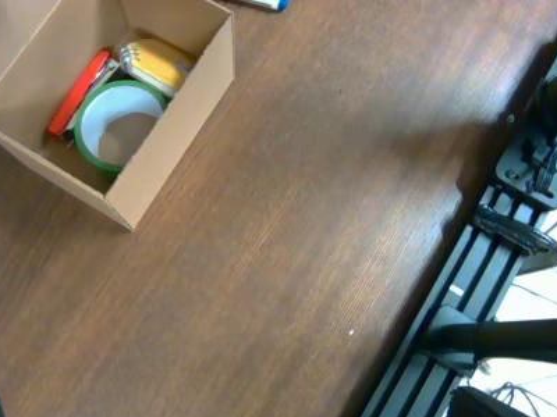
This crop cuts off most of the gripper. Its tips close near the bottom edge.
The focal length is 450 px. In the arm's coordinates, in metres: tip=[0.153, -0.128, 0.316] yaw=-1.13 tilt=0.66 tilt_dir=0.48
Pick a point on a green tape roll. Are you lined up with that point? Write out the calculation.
Green tape roll: pixel (126, 97)
Spot straight below the gripper: (238, 359)
Gap right in the image ≈ -0.108 m
Gap up in the image ≈ 0.240 m
Image right, in the arm's axes = (cos(yaw), sin(yaw)) = (cos(-1.13), sin(-1.13)) = (0.427, -0.904)
Image up, in the arm's axes = (-sin(yaw), cos(yaw)) = (0.904, 0.427)
Move = gap right · image right + gap up · image up = -0.108 · (0.427, -0.904) + 0.240 · (0.904, 0.427) = (0.171, 0.200) m
Target = tip + move = (0.153, -0.128) + (0.171, 0.200) = (0.324, 0.072) m
Length of the move = √(0.171² + 0.200²) = 0.263 m
Lined up (within 0.02 m)? 0.263 ≥ 0.02, so no
